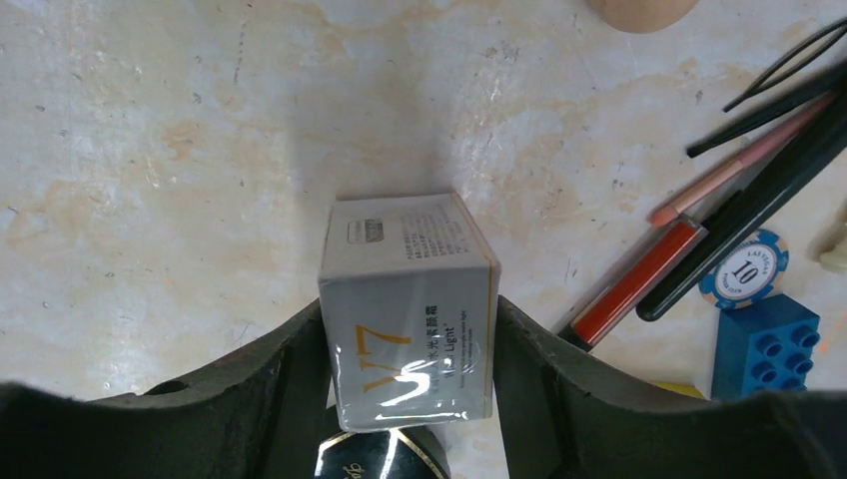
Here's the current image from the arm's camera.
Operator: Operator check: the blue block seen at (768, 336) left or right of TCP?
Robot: right
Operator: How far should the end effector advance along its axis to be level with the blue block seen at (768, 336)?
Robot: roughly 0.9 cm
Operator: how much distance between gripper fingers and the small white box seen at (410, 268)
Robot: roughly 4.2 cm
